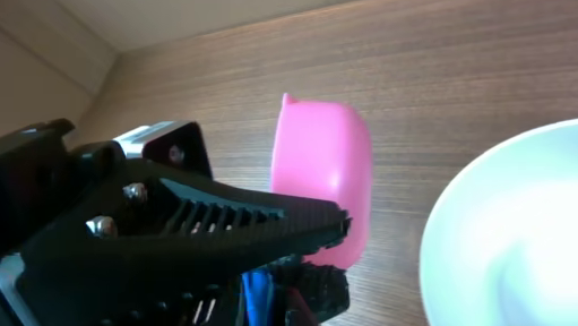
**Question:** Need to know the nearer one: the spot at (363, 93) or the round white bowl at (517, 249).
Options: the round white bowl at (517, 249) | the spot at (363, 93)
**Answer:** the round white bowl at (517, 249)

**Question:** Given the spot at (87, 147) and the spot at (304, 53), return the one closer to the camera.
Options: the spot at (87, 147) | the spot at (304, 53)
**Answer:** the spot at (87, 147)

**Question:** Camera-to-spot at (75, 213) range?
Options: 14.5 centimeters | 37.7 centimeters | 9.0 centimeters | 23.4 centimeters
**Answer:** 9.0 centimeters

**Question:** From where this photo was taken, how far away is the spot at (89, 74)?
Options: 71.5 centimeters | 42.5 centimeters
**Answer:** 71.5 centimeters

